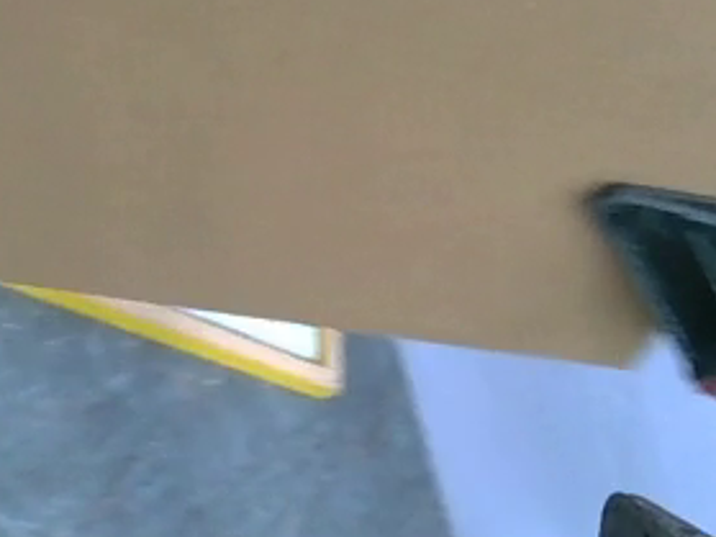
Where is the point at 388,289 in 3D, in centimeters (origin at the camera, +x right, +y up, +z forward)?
(1.1, -0.9, 42.4)

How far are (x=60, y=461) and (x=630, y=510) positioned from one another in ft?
1.718

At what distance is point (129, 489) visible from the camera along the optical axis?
0.648 metres

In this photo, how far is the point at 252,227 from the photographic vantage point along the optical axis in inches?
15.86

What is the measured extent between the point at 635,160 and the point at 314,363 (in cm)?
46.0

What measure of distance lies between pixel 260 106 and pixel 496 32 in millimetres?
78

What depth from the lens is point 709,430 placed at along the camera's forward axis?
844mm

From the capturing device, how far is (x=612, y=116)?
35.3 cm

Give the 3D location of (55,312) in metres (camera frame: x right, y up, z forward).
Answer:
(-0.177, -0.026, 0.639)

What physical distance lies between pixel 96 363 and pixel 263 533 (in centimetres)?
17.1

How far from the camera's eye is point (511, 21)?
1.073 ft

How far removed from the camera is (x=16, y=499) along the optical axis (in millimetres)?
580

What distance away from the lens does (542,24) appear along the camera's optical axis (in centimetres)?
32.6

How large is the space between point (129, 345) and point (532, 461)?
0.388 m

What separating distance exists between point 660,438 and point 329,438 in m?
0.259

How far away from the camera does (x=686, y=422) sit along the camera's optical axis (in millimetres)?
853

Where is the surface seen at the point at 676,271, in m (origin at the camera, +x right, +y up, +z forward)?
(0.110, -0.002, 0.394)

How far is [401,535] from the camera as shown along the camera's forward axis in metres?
0.859
